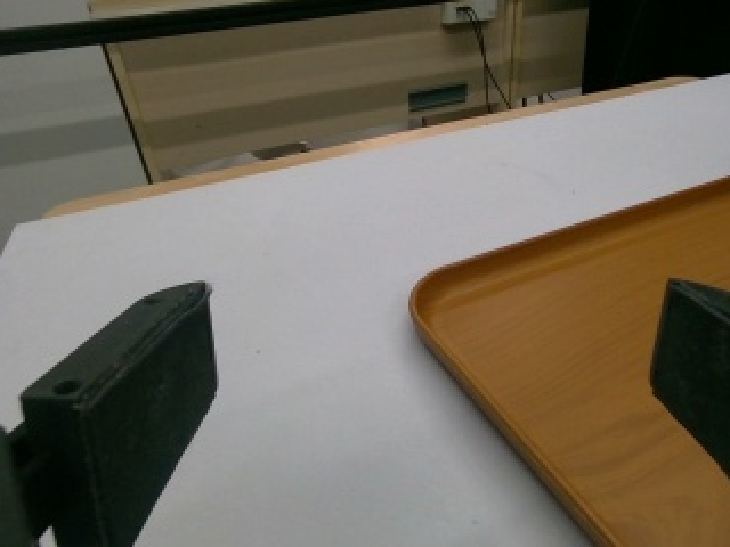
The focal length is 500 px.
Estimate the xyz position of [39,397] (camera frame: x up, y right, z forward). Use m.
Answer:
(-0.015, -0.039, 0.060)

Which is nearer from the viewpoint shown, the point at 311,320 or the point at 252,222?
the point at 311,320

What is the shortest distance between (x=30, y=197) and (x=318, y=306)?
126.9 cm

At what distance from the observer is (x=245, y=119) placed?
1.37 m

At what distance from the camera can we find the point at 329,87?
1412 millimetres

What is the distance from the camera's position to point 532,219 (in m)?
0.30

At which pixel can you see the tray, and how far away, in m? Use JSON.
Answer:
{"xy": [603, 320], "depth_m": 0.213}

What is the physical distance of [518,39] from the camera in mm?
1535

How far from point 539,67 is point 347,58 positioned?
0.67 m

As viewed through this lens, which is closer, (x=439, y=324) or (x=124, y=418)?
(x=124, y=418)

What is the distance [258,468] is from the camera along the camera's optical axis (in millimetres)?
169

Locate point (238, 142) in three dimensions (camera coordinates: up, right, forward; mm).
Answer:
(368, -354, 1396)

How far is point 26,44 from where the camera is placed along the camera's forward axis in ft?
2.83

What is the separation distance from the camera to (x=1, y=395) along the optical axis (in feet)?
0.69

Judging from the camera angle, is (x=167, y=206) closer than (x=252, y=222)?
No

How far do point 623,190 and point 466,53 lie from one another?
1.34 m

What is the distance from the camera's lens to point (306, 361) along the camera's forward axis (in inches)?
8.39

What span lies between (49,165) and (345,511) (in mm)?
1339
